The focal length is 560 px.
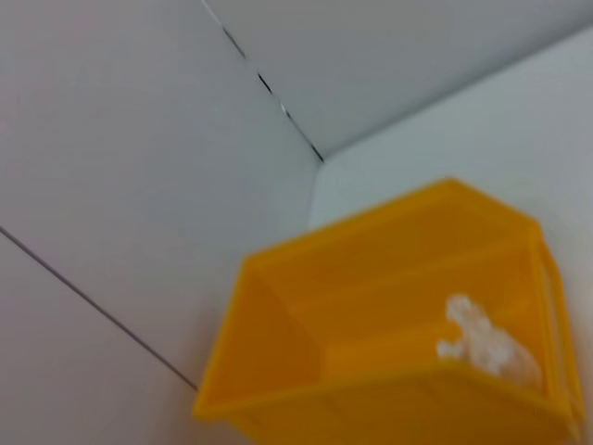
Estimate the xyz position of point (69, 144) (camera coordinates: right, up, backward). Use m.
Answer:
(-0.163, 0.060, -0.420)

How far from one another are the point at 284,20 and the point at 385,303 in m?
0.368

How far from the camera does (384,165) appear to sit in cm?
64.5

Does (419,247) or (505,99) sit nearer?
(419,247)

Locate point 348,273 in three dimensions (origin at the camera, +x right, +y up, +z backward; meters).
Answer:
(0.044, -0.036, -0.420)

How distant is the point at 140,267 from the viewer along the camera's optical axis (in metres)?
0.437

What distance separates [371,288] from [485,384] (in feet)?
0.521

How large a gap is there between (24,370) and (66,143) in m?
0.167

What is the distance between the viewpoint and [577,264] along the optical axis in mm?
407

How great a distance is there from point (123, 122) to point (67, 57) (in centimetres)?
6.5

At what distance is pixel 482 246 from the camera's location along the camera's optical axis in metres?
0.379

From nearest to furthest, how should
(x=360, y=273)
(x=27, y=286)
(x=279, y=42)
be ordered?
(x=27, y=286) < (x=360, y=273) < (x=279, y=42)

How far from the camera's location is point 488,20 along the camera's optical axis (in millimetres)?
611

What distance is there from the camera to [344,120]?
2.346 feet

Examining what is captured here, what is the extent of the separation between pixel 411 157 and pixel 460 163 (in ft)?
0.231

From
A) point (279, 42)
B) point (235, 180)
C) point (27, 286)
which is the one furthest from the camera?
point (279, 42)

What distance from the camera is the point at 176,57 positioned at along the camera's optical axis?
22.29 inches

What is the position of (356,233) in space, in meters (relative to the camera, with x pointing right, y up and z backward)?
(0.046, -0.006, -0.393)

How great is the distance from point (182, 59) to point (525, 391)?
446 mm

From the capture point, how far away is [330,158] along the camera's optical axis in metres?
0.740

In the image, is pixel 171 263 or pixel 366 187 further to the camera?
pixel 366 187

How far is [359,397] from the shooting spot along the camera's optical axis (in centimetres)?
31.0

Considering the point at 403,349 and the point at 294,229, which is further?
the point at 294,229
